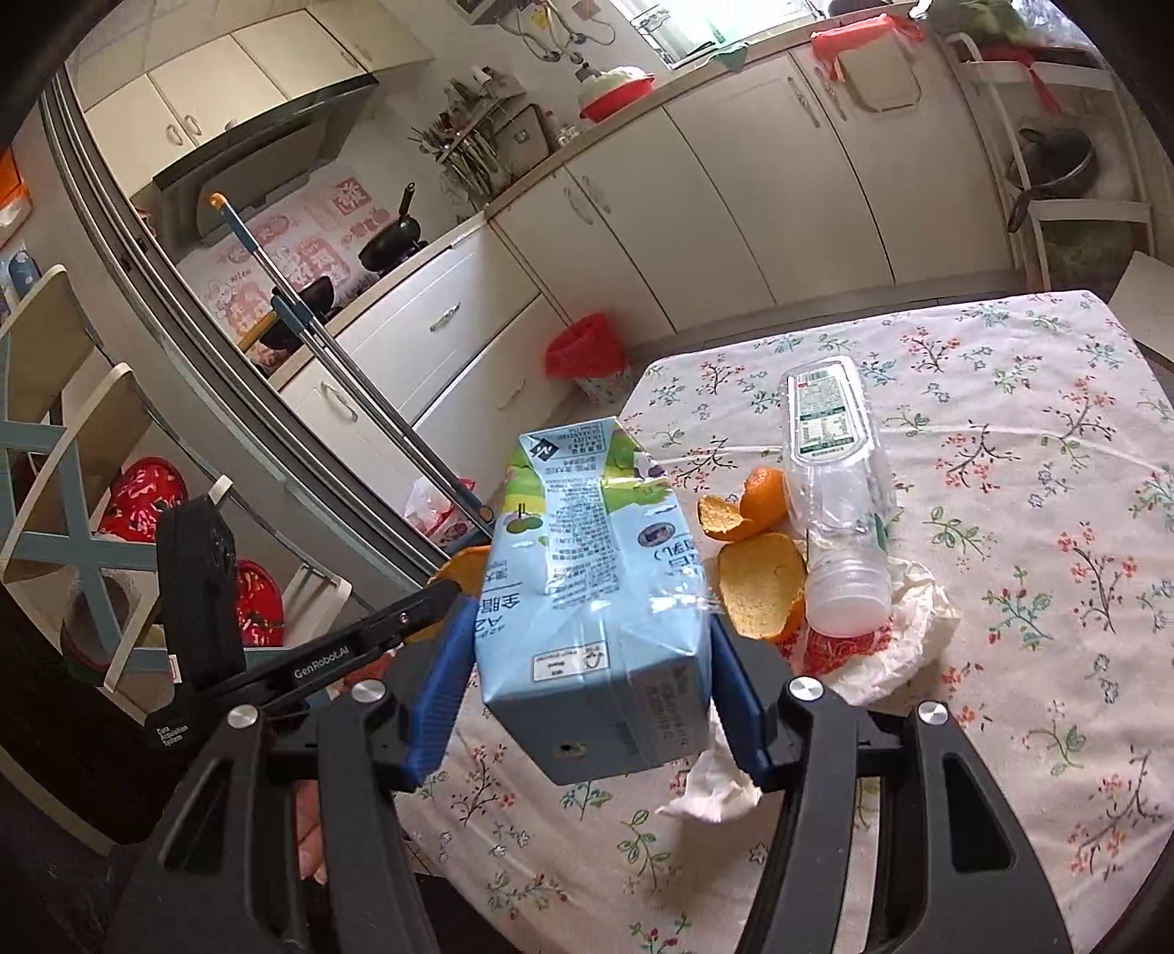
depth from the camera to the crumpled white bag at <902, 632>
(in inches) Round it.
6 in

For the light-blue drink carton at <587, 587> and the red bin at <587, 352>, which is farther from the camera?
the red bin

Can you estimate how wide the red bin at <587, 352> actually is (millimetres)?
221 mm

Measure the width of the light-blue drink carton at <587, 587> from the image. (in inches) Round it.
2 in

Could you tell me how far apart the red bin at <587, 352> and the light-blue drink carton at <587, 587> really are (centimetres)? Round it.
134 cm

